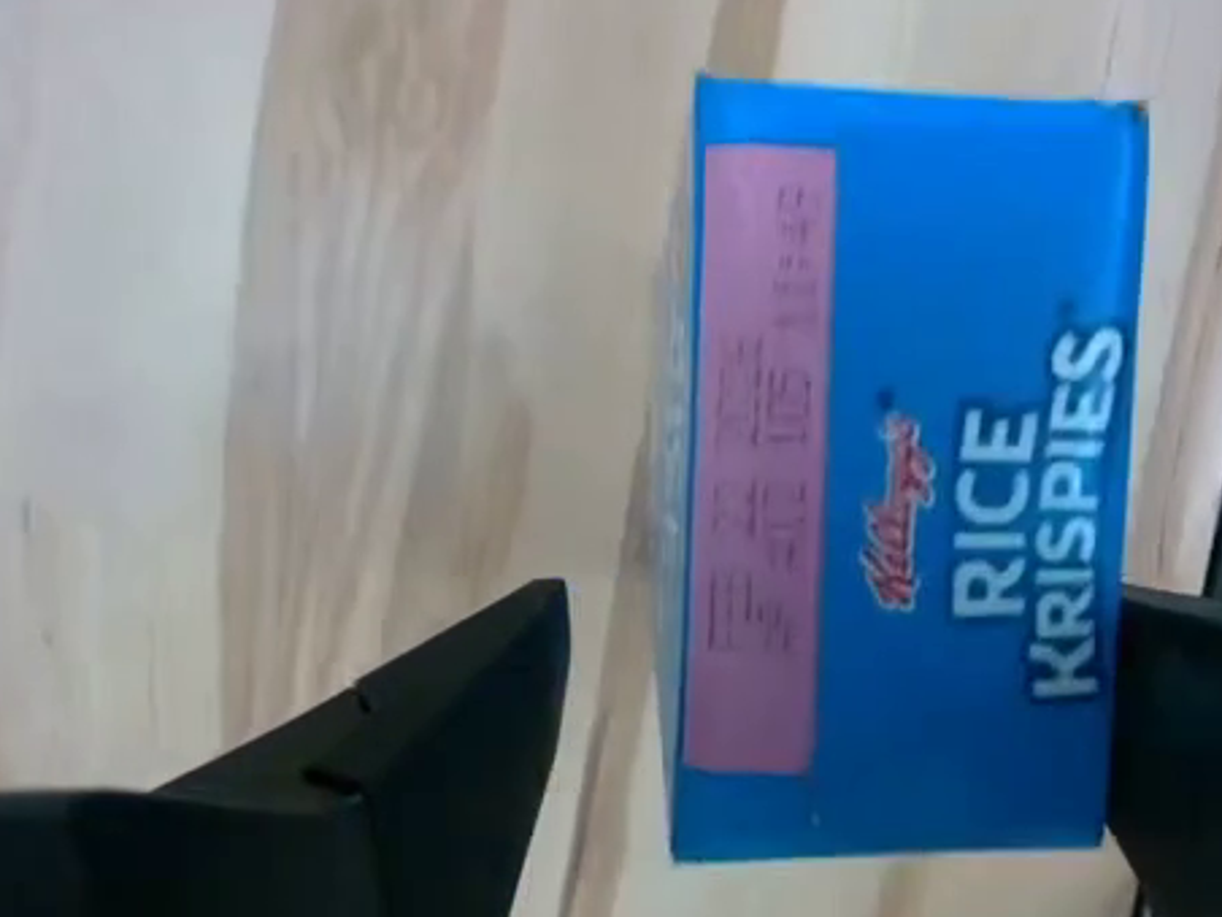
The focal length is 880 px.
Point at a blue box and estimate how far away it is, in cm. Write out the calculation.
Position in the image: (901, 472)
Edge pixels: (867, 853), (912, 95)
Size in pixels = √((912 − 867)² + (853 − 95)²) = 759 px
Actual size ≈ 6.4 cm
Distance from the camera = focal length × actual size ÷ size in pixels = 880 × 6.4 ÷ 759 = 7.4 cm
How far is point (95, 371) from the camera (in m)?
0.176
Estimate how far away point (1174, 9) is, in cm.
20.3
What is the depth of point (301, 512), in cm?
18.6
